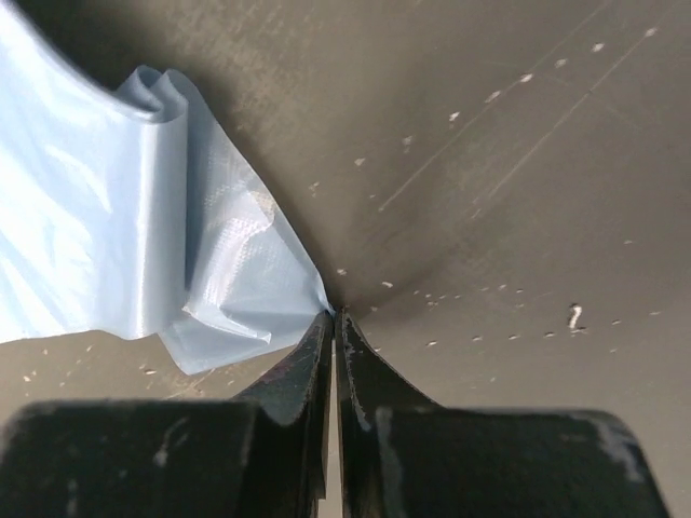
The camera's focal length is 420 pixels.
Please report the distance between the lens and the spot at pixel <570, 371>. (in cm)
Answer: About 15.8 centimeters from the camera.
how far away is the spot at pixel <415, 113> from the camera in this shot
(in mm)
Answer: Close to 113 millimeters.
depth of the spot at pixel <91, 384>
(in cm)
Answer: 17.9 centimeters or so.
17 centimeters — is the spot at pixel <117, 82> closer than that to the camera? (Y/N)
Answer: Y
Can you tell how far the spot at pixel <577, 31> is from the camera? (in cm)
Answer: 10.0 centimeters.
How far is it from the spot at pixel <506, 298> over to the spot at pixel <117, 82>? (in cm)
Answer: About 13.4 centimeters, straight-line.
